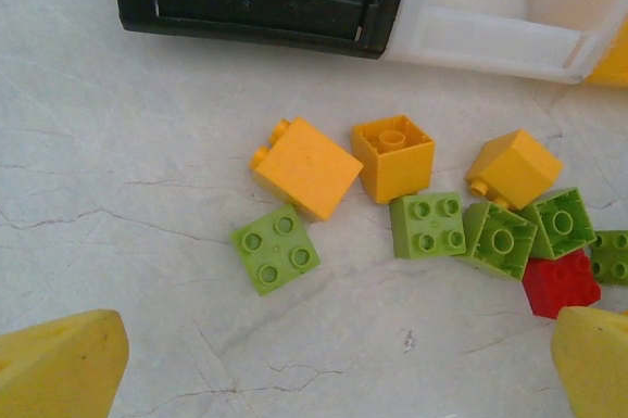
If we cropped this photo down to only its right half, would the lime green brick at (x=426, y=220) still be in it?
yes

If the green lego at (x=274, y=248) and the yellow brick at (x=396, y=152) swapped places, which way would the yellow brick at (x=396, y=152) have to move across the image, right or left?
left

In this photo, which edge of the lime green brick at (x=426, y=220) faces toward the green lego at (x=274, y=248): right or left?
left

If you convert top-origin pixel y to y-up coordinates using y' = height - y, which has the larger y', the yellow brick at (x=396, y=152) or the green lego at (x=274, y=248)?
the yellow brick

